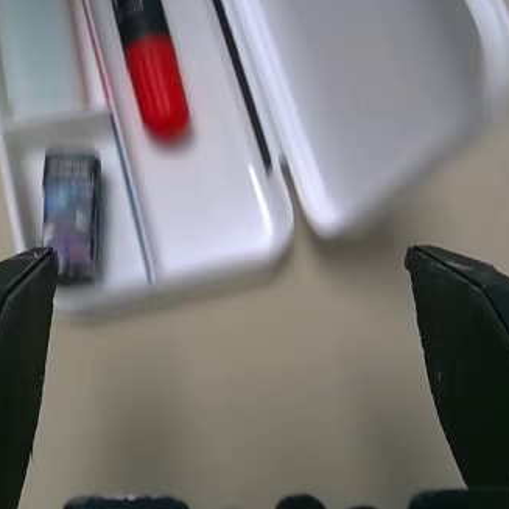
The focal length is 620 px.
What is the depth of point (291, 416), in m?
0.185
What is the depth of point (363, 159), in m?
0.166
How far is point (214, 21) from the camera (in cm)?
22.3
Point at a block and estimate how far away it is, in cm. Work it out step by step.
Location: (72, 210)
Edges: (71, 153), (71, 285)
Span in pixels = 285 - 153 = 132 px
True span ≈ 4.1 cm
Distance from the camera = focal length × true span / span in pixels = 620 × 4.1 / 132 = 19.3 cm
